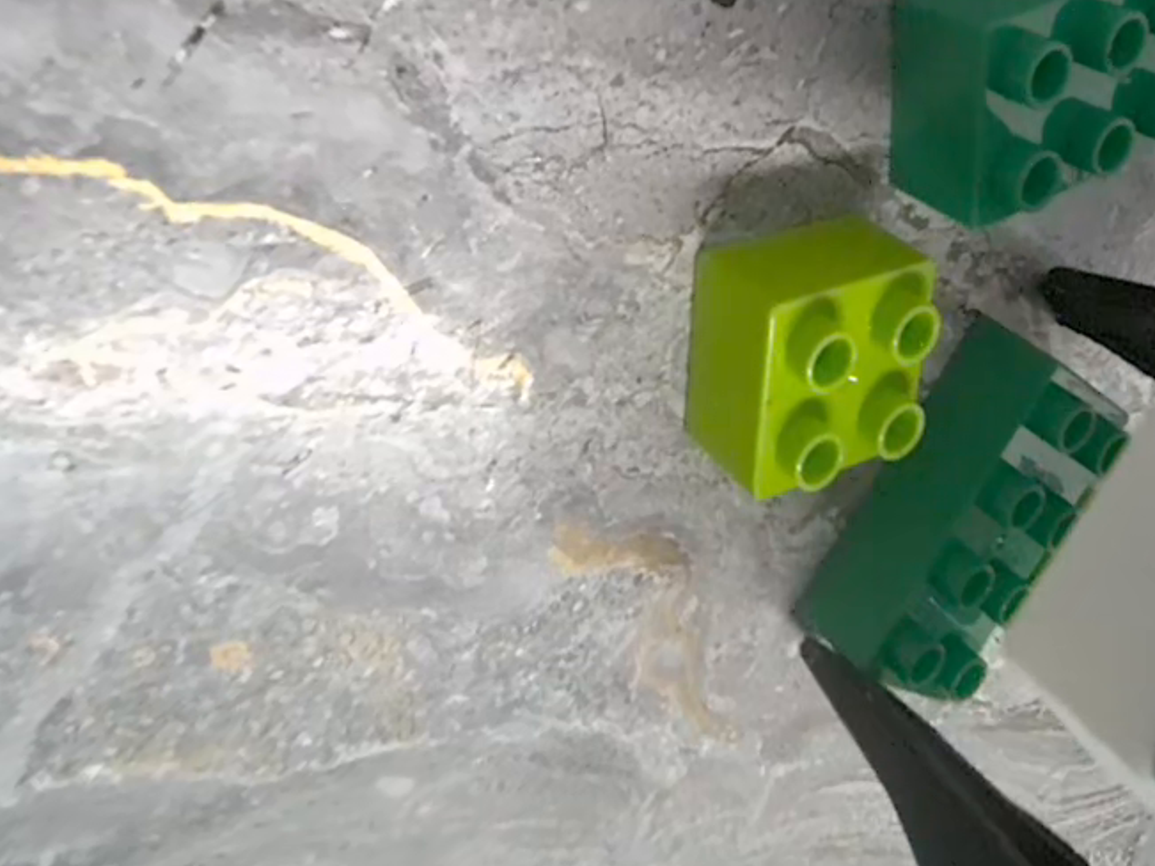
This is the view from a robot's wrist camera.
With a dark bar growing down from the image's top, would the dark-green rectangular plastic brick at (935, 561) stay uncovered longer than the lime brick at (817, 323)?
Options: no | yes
yes
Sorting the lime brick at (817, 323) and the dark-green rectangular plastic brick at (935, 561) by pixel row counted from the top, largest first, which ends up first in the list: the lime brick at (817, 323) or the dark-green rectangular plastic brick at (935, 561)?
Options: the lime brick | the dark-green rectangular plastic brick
the dark-green rectangular plastic brick
